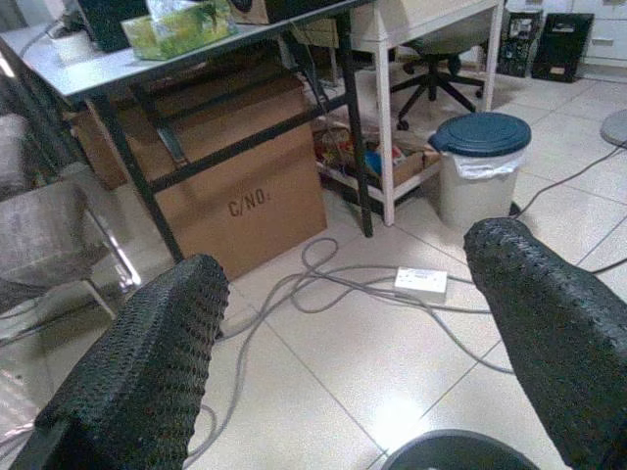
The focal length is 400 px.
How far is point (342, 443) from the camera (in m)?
0.834
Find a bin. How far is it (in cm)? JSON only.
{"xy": [482, 146], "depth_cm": 105.8}
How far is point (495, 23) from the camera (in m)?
1.248
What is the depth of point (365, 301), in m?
1.101
